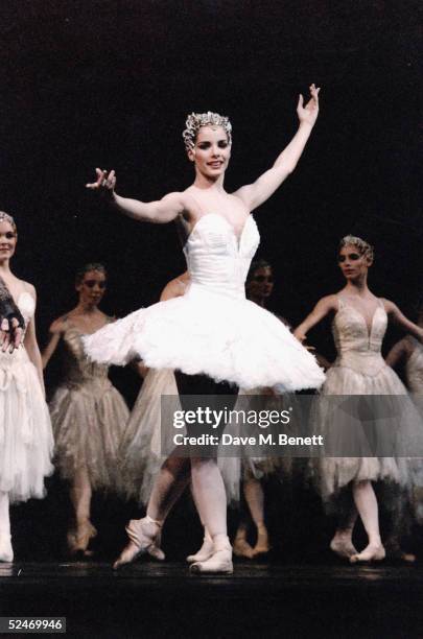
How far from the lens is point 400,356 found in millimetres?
9289

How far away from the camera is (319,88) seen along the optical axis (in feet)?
28.1

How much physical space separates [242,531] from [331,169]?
1307mm

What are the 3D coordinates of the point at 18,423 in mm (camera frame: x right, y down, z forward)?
(-665, 358, 8625)

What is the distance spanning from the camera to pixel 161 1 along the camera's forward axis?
8.28 metres

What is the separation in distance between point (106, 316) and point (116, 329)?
1207mm

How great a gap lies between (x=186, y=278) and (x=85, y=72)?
82cm

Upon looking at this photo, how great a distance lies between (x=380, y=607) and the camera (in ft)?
23.8

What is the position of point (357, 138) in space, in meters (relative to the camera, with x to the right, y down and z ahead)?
(0.51, -0.63, 8.70)

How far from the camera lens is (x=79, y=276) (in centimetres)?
887

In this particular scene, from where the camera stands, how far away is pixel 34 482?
8602mm

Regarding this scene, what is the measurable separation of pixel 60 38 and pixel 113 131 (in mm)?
399

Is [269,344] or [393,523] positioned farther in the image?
[393,523]

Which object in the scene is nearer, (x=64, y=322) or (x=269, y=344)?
(x=269, y=344)

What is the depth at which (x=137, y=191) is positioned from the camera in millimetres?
8648

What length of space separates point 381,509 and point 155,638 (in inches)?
83.5

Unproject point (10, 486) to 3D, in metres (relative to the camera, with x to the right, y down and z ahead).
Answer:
(-0.68, 0.57, 8.51)

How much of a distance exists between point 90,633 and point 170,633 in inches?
9.3

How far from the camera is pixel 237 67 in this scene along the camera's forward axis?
336 inches

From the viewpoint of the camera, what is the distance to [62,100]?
27.9 ft
